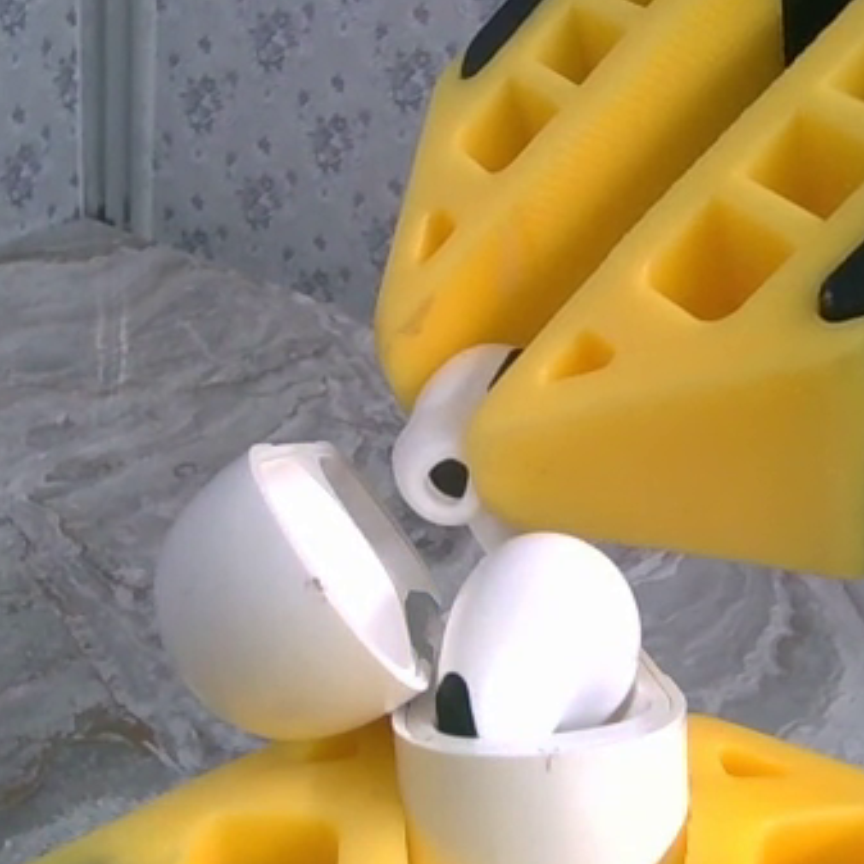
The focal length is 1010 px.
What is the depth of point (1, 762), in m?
0.375
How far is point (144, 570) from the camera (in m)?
0.476
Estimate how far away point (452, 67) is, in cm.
12.0
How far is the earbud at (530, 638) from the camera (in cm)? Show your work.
Physical span ≈ 1.5 cm
Opposite edges: (444, 638), (639, 638)
Span in pixels = 639 − 444 = 195 px
Depth = focal length × physical span / span in pixels = 1010 × 1.5 / 195 = 7.8 cm
